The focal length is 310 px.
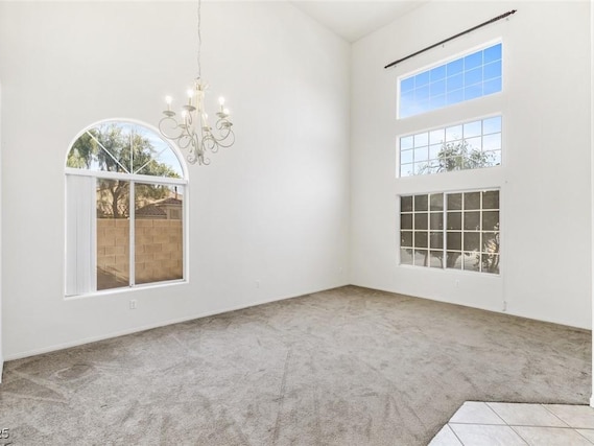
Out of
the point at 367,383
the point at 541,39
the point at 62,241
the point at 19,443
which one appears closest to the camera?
the point at 19,443

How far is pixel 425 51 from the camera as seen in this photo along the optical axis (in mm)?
6117

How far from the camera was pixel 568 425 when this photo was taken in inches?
90.9

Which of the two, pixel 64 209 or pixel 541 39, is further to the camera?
pixel 541 39

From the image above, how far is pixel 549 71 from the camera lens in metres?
4.71

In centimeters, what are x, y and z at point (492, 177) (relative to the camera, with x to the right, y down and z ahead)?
(320, -75, 528)

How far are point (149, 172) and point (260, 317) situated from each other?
8.73 feet

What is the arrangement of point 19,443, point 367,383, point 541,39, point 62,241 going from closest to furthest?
point 19,443, point 367,383, point 62,241, point 541,39

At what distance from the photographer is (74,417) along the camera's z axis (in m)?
2.25

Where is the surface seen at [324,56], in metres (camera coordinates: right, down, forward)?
(0.57, -3.54, 6.70)

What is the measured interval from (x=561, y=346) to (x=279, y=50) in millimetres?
6119

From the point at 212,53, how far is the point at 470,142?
4.59 meters

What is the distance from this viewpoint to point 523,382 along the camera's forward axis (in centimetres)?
291

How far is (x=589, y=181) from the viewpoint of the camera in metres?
4.37

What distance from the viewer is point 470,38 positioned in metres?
5.59

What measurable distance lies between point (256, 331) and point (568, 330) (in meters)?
4.16

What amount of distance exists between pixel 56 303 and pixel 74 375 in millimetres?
998

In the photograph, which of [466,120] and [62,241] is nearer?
[62,241]

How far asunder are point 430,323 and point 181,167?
4.28 m

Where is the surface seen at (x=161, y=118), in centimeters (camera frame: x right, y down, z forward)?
(-188, -144, 424)

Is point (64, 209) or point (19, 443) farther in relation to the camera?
point (64, 209)

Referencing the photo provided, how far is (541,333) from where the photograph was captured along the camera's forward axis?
419 centimetres

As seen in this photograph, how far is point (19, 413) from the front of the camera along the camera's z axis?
2272 millimetres
